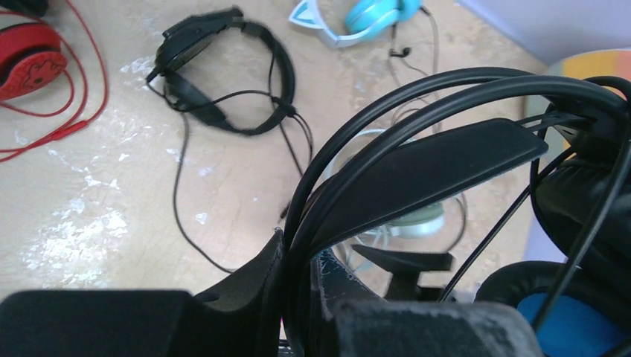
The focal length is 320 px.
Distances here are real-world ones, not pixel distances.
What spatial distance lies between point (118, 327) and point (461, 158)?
0.106 meters

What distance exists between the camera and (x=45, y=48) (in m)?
0.335

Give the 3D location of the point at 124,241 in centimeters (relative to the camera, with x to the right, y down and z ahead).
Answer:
(-27.2, 8.3, 44.0)

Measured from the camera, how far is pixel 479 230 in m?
0.726

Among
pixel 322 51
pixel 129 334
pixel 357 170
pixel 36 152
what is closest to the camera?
pixel 129 334

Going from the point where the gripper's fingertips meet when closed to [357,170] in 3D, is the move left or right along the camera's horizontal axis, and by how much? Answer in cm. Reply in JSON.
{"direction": "right", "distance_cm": 2.0}

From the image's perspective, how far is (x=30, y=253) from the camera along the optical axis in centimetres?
39.9

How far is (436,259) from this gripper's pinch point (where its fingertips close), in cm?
28.5

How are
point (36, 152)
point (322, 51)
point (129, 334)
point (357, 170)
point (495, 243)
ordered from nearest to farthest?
point (129, 334) < point (357, 170) < point (36, 152) < point (322, 51) < point (495, 243)

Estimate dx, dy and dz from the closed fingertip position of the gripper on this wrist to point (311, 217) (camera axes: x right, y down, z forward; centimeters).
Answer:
(0.5, -1.3, -4.2)

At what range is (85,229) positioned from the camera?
16.52 inches

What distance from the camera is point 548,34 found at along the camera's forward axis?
2.247 ft

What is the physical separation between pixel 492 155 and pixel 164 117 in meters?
0.444

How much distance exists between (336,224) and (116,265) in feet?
1.482

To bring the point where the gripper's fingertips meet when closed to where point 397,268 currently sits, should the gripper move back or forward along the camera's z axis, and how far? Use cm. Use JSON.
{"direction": "forward", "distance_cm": 27.3}

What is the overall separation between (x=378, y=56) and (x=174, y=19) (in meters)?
0.336

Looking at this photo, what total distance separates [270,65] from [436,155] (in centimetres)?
43.9

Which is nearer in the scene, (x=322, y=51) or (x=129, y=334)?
(x=129, y=334)

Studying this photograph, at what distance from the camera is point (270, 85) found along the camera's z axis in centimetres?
50.2

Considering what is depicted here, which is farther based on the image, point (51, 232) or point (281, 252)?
point (51, 232)

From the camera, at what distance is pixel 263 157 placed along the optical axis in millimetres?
508

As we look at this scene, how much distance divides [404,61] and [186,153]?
422 mm

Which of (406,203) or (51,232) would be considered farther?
(51,232)

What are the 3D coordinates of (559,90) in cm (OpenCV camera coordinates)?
(8.0, -3.0, 10.5)

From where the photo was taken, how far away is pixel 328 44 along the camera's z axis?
1.753 feet

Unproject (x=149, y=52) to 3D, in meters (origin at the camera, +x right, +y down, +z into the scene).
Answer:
(-0.232, -0.175, 0.430)

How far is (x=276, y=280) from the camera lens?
0.323ft
